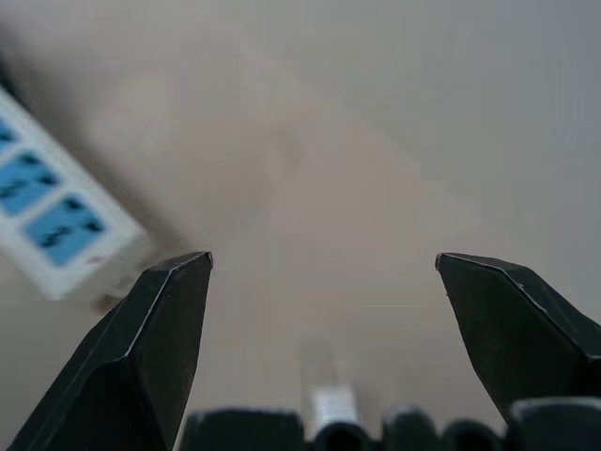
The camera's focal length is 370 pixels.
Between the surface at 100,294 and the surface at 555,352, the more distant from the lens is the surface at 100,294.
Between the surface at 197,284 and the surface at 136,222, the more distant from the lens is the surface at 136,222.
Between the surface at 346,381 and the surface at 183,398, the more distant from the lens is the surface at 346,381.
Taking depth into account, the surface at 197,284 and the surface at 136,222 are 17.6 centimetres apart.
